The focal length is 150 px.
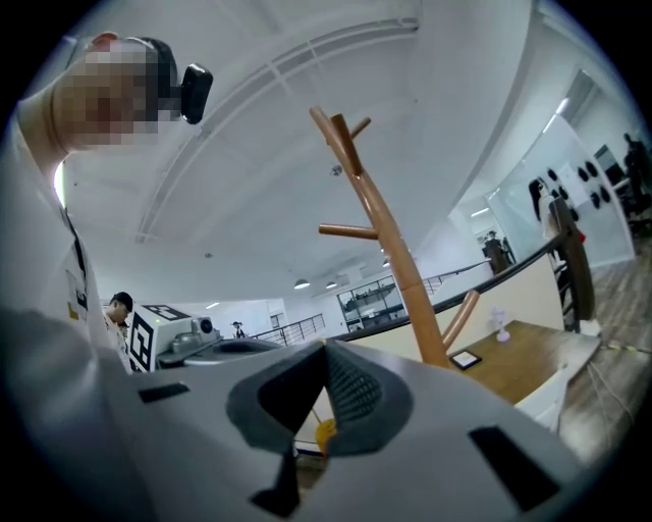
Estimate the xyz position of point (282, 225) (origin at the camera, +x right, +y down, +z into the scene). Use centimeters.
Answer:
(-110.9, -89.4, 362.0)

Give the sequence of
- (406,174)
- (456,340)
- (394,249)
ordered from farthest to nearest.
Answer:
(406,174)
(456,340)
(394,249)

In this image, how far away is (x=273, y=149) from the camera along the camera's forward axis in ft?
6.647

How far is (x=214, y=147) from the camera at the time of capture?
1.629m

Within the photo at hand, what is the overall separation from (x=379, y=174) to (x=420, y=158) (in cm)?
91.4

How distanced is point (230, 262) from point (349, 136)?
194.83 inches

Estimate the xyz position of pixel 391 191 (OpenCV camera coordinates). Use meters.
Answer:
(1.594, -1.785, 3.488)

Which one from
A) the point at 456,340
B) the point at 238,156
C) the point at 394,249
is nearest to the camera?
the point at 394,249

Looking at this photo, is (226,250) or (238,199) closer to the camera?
(238,199)

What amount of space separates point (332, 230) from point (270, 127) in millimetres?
2537

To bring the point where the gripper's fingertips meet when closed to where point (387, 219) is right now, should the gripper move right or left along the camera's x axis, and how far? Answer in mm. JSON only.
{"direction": "right", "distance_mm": 91}

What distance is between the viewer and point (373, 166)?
2776mm

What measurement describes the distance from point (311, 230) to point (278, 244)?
39.49 inches

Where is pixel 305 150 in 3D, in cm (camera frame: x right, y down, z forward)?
(-37.8, -185.0, 219.6)

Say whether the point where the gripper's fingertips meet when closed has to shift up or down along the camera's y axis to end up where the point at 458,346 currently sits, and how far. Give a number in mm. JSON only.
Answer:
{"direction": "down", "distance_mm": 432}

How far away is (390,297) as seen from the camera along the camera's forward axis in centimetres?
590.9

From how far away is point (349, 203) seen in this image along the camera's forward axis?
11.667ft

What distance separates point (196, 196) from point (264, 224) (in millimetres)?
1576

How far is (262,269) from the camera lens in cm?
500.4

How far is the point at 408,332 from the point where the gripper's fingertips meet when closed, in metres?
0.914

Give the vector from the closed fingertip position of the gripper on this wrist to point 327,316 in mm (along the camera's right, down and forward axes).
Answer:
(-15, 2264, 6243)

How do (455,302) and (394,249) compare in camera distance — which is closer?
(394,249)

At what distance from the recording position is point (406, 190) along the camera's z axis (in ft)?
11.659

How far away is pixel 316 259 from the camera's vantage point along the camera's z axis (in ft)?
18.082

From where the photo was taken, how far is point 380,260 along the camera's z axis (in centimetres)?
595.0

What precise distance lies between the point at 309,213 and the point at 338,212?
2.472ft
